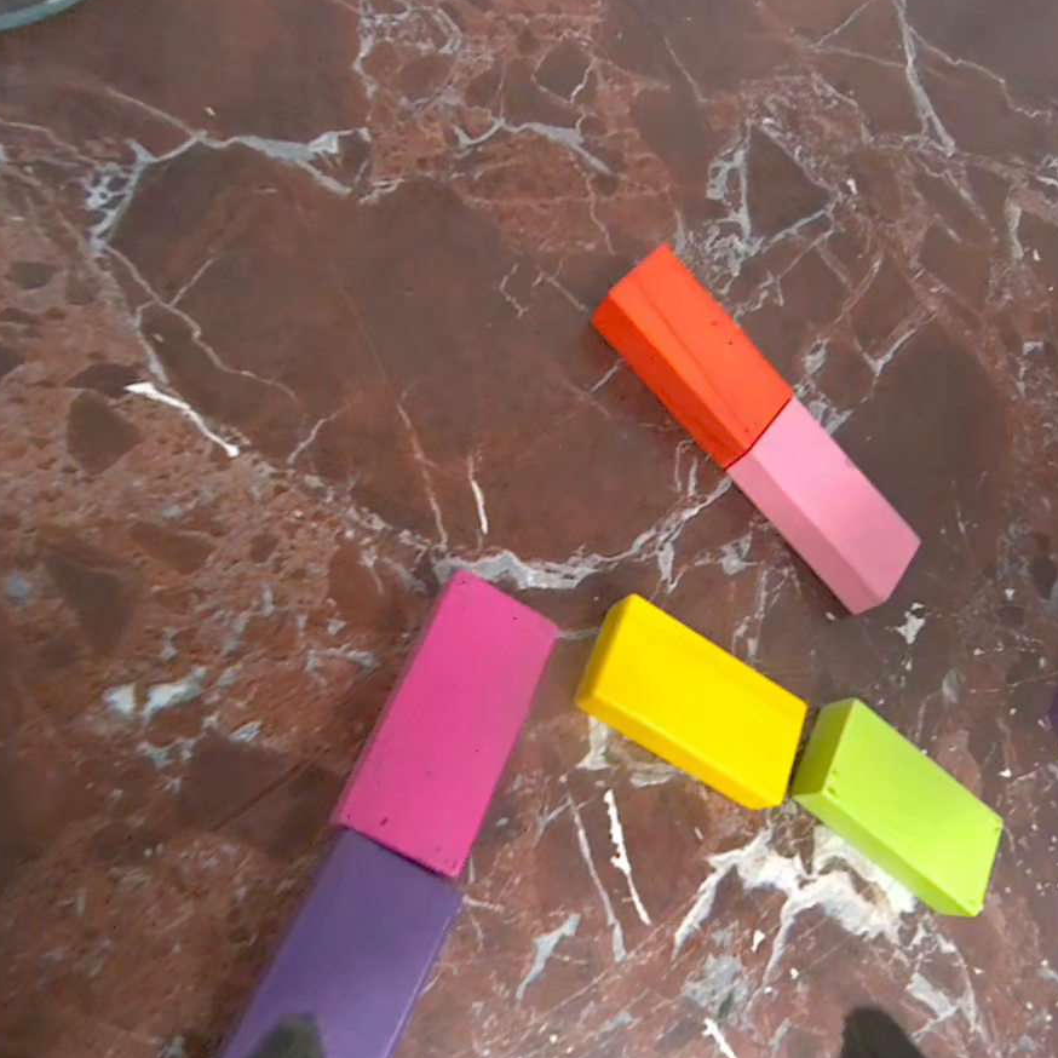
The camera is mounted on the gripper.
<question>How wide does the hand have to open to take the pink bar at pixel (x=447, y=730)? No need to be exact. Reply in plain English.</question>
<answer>The true width of the pink bar at pixel (x=447, y=730) is 1 in.</answer>
